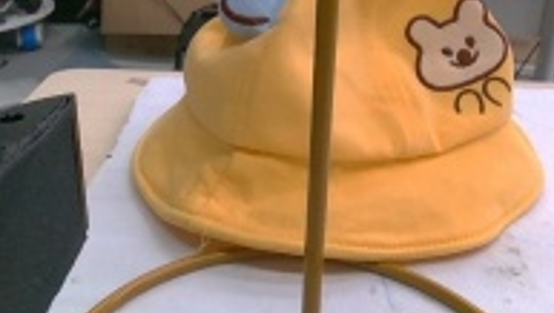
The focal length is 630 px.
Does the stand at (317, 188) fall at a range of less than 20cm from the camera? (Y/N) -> Y.
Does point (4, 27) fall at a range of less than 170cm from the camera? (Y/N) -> N.
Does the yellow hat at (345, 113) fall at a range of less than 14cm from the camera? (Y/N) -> N.
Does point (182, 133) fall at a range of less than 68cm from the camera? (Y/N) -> Y.
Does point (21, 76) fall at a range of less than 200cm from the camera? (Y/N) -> N.
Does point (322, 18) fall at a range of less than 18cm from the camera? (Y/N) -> Y.
